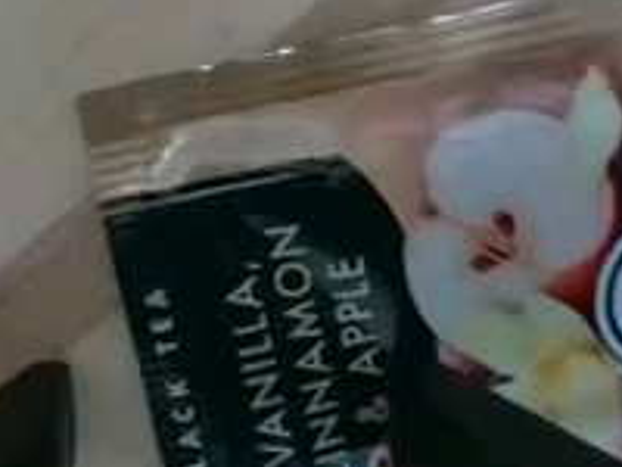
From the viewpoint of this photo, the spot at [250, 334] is 3.9in away.
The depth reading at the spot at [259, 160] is 3.9in.
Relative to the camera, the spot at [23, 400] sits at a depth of 3.6in.
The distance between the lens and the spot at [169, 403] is 3.9in.
